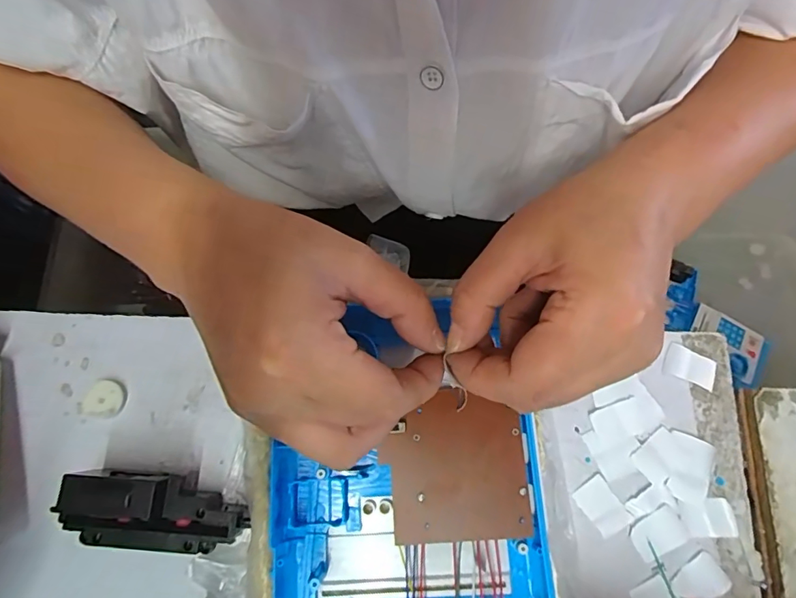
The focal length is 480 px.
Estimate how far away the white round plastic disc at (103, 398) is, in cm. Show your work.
Endpoints: (81, 402), (126, 402)
Actual size ≈ 2.7 cm
Size in pixels = 126 - 81 = 45 px
Distance from the camera = focal length * actual size / size in pixels = 480 * 2.7 / 45 = 28.8 cm
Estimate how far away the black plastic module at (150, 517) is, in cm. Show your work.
Endpoints: (51, 507), (249, 524)
Actual size ≈ 10.8 cm
Size in pixels = sqrt((249 - 51)^2 + (524 - 507)^2) = 199 px
Distance from the camera = focal length * actual size / size in pixels = 480 * 10.8 / 199 = 26.1 cm
